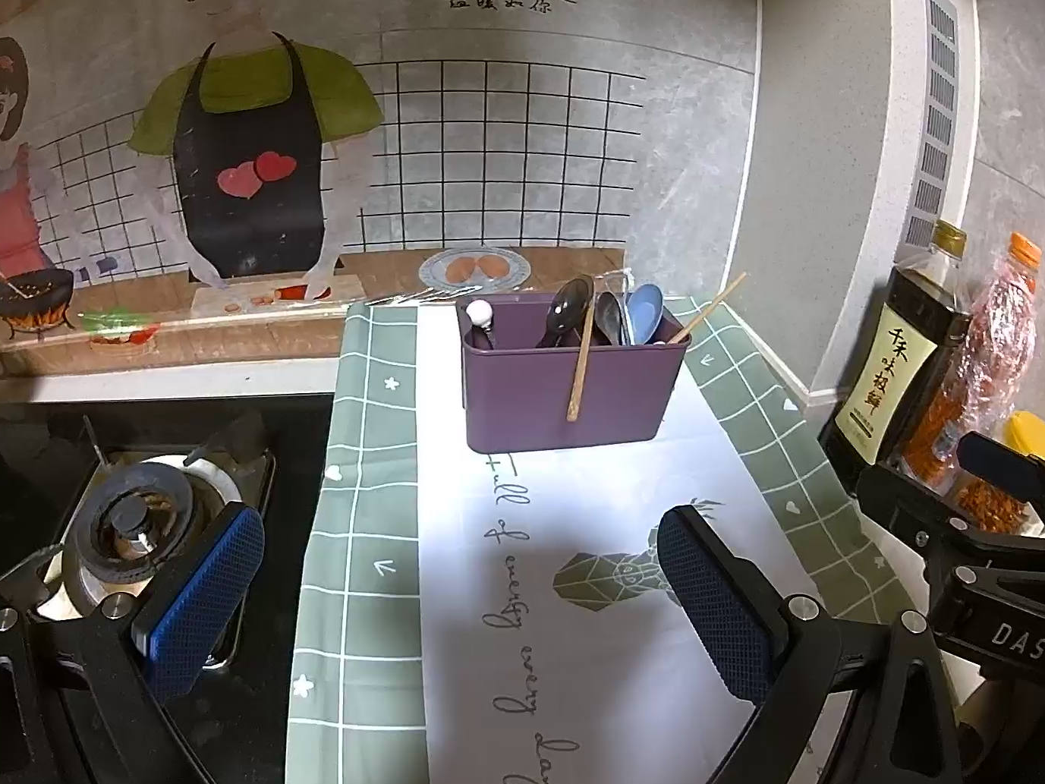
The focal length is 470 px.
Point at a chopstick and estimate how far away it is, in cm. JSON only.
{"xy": [580, 366], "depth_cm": 34.2}
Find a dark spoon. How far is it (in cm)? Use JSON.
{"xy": [568, 304], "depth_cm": 37.9}
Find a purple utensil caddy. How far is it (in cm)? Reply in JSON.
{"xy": [514, 386], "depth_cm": 35.5}
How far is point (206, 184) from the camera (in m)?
0.41
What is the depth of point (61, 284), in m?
0.44
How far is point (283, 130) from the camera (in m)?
0.39
